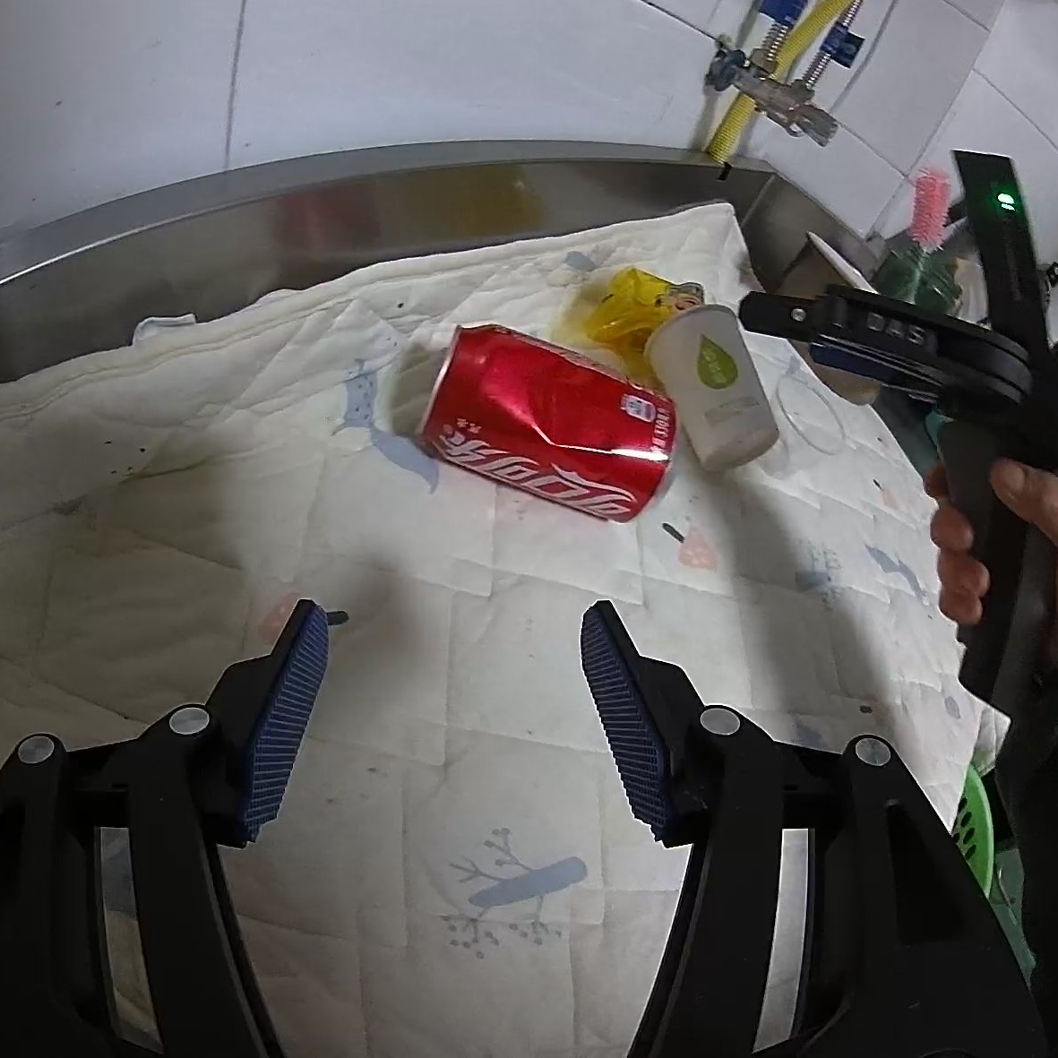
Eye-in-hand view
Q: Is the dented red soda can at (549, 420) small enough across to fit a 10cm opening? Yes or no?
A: yes
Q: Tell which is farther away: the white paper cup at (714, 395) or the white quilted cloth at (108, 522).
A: the white paper cup
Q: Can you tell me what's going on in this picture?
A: A gripper with black arms and blue ribbed pads faces a dented red can, a paper cup and a crumpled yellow wrapper on a white quilted cloth, while a hand holds another black device at the right.
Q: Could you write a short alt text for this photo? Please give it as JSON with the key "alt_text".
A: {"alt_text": "Gripper view of a red can, a paper cup and a yellow wrapper lying on a quilted cloth beside a tiled wall"}
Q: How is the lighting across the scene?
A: Uneven, with soft shadows
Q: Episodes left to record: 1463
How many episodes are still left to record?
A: There are 1463 episodes left to record.
